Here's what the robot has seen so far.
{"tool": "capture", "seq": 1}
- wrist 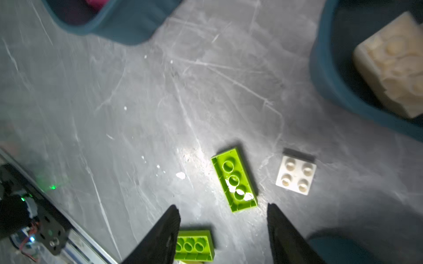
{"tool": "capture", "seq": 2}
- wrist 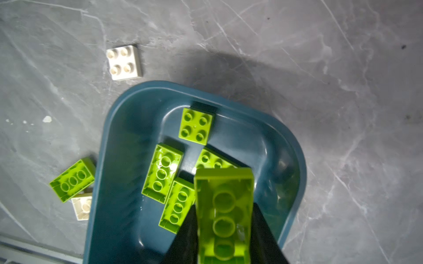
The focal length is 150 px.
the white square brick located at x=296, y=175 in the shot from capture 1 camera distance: 15.0 cm
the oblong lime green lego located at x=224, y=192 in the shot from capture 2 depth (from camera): 7.4 cm
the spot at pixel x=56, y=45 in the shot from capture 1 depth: 23.5 cm
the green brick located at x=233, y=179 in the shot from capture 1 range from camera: 17.1 cm
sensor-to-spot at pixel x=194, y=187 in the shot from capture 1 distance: 19.3 cm
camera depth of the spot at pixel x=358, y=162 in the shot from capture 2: 16.7 cm
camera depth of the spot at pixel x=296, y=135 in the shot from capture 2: 16.9 cm
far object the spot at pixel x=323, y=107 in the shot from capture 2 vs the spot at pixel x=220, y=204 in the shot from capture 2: The spot at pixel x=323, y=107 in the shot from capture 2
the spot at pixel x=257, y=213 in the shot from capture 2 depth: 8.1 cm
